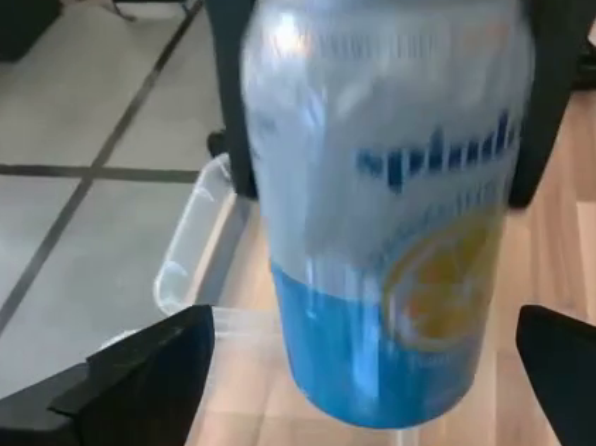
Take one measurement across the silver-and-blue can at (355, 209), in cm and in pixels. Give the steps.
Real size ≈ 5.8 cm
Edge pixels: (261, 209), (504, 209)
Size in pixels = 504 − 261 = 243 px
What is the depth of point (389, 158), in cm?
8.8
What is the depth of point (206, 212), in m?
0.455
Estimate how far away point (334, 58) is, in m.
0.083
